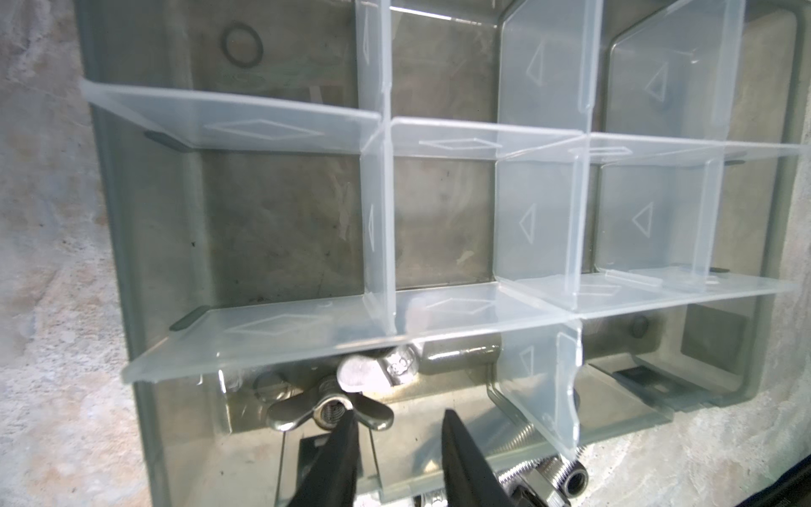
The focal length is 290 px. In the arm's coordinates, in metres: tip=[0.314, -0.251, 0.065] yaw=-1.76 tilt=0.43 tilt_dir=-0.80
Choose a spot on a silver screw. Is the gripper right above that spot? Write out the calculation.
Silver screw: pixel (397, 363)
Where the gripper would land: (374, 364)
Gap right in the picture ≈ 0.011 m
Gap up in the picture ≈ 0.000 m
Picture right, in the arm's axes = (cos(yaw), sin(yaw)) = (cos(-1.76), sin(-1.76)) = (-0.188, -0.982)
Picture up, in the arm's axes = (-sin(yaw), cos(yaw)) = (0.982, -0.188)
Move = gap right × picture right + gap up × picture up = 0.011 × (-0.188, -0.982) + 0.000 × (0.982, -0.188) = (-0.002, -0.011) m
Goal = tip + move = (0.314, -0.251) + (-0.002, -0.011) = (0.312, -0.262) m
Length of the move = √((-0.002)² + (-0.011)²) = 0.011 m
Lined up (within 0.02 m)? 0.011 < 0.02, so yes
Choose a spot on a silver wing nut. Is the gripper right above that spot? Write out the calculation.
Silver wing nut: pixel (329, 406)
Where the gripper would land: (374, 364)
Gap right in the picture ≈ -0.021 m
Gap up in the picture ≈ -0.014 m
Picture right, in the arm's axes = (cos(yaw), sin(yaw)) = (cos(-1.76), sin(-1.76)) = (-0.188, -0.982)
Picture up, in the arm's axes = (-sin(yaw), cos(yaw)) = (0.982, -0.188)
Move = gap right × picture right + gap up × picture up = -0.021 × (-0.188, -0.982) + (-0.014) × (0.982, -0.188) = (-0.010, 0.023) m
Goal = tip + move = (0.314, -0.251) + (-0.010, 0.023) = (0.304, -0.228) m
Length of the move = √((-0.010)² + 0.023²) = 0.025 m
Lined up (within 0.02 m)? 0.025 ≥ 0.02, so no
